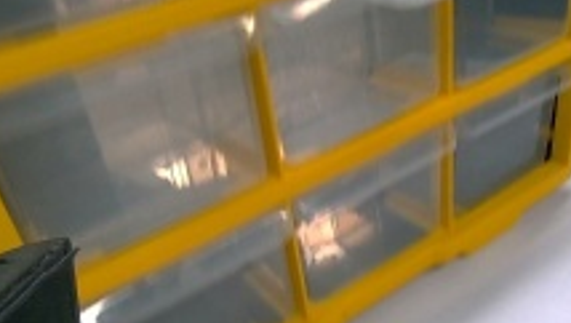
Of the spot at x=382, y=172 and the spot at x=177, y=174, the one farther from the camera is the spot at x=382, y=172.
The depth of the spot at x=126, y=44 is 21.9cm.
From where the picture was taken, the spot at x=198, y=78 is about 24.6cm away.
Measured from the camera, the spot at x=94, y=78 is 21.5cm away.
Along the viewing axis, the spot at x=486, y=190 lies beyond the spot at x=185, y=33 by 17.4cm.
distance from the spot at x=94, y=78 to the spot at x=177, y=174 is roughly 5.9cm
